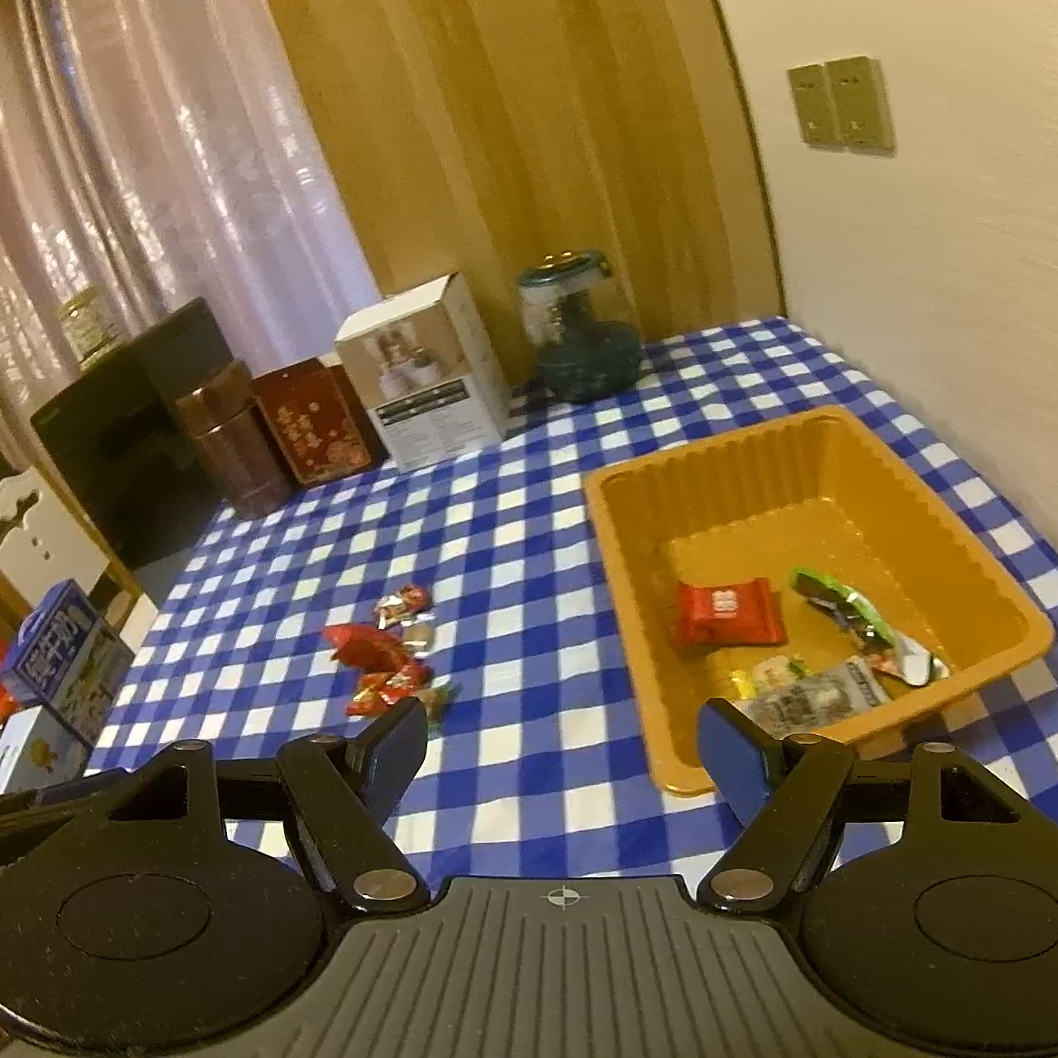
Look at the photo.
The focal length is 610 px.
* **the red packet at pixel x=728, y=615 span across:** 3.8cm.
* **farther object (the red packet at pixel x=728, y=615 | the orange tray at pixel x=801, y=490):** The orange tray.
